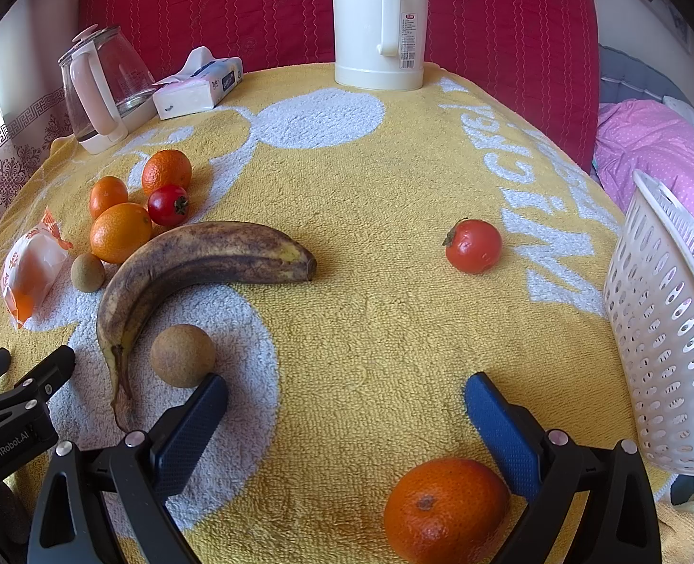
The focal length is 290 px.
Taking depth into account, the surface at column 150, row 231 and the surface at column 159, row 411 are 111 mm apart.
The distance from the camera to the surface at column 497, row 315 is 124 mm.
In this image, the depth of the surface at column 150, row 231 is roughly 152 mm.
Comparing how far the surface at column 362, row 487 and the surface at column 141, row 85 are from the camera, the farther is the surface at column 141, row 85.
Along the camera's viewing axis, the surface at column 308, row 279 is 129 mm out.
